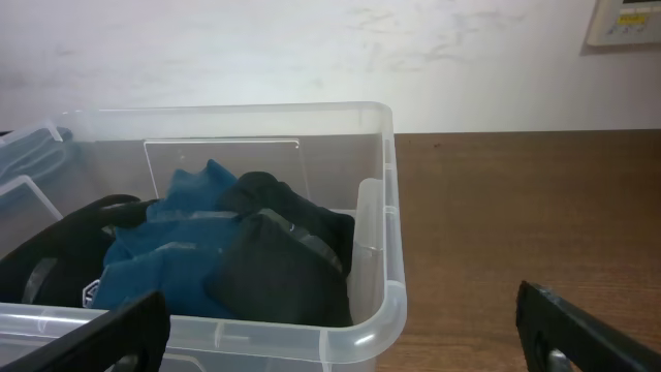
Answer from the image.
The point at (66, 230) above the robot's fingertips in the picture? yep
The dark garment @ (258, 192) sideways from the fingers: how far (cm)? left 6.2 cm
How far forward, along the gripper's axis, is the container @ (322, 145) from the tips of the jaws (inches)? about 11.3 in
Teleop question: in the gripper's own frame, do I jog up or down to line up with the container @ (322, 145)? down
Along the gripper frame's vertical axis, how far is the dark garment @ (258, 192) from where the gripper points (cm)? down 5.9 cm
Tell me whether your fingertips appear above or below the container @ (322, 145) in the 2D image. below
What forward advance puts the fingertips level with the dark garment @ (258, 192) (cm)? about 19.5 cm
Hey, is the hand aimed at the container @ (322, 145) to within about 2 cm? nope
